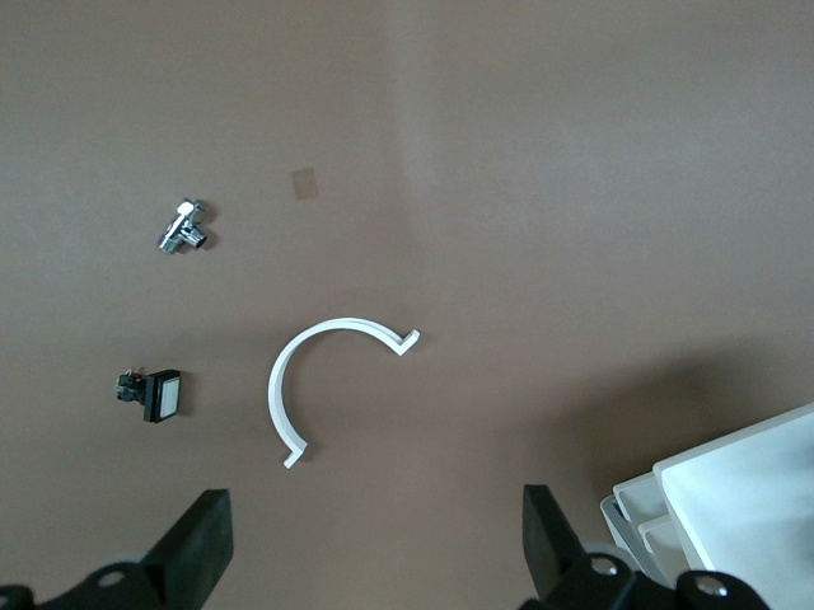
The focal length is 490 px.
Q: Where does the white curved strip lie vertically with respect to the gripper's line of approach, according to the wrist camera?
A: 1.2 cm up
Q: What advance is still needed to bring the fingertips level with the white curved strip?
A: 33.6 cm
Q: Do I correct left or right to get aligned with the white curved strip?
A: left
